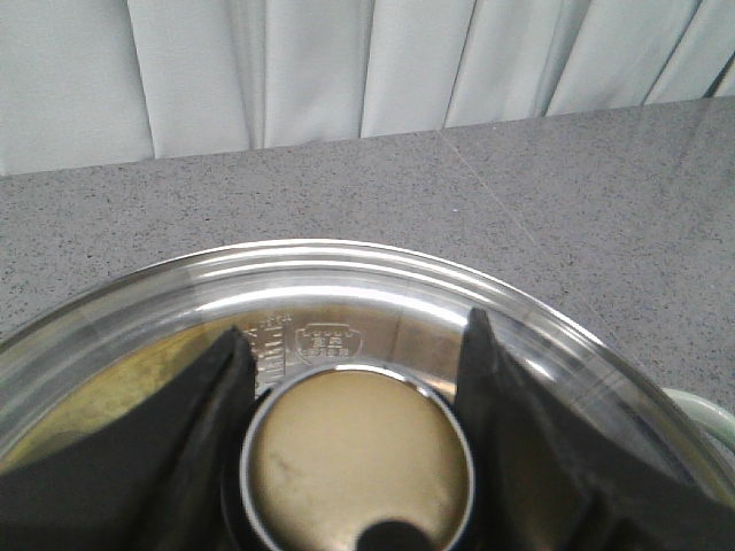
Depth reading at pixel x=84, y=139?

Around 44.8 cm.

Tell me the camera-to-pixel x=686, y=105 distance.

It's 68.5 cm away.

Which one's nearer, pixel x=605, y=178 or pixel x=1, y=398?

That would be pixel x=1, y=398.

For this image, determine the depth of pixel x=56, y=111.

It's about 42.4 cm away.

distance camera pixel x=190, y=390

Depth: 9.1 cm.

